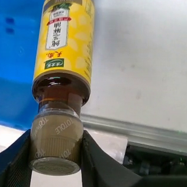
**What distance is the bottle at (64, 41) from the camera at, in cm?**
15.5 cm.

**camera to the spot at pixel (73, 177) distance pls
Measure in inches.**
20.4 in.

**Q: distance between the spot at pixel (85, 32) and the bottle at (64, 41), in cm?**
2.2 cm.

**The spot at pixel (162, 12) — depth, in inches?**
12.7 in.

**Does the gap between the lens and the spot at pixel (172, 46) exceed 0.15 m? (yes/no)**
Yes.

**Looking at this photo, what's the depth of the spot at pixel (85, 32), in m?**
0.170 m.

